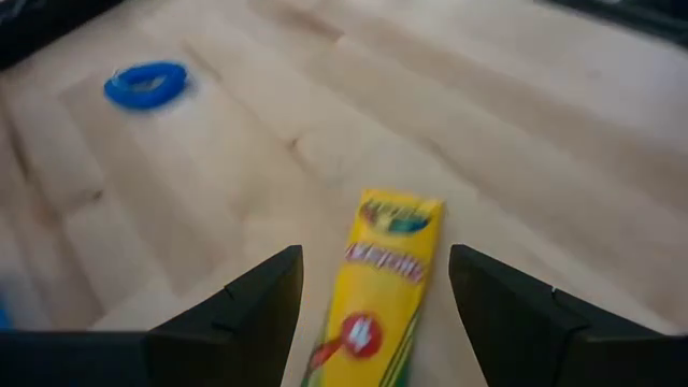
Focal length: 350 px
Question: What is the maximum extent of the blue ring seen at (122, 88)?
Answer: 57 millimetres

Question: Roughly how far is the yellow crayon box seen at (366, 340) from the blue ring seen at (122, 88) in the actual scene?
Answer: 237 millimetres

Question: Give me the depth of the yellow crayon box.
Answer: 116 millimetres

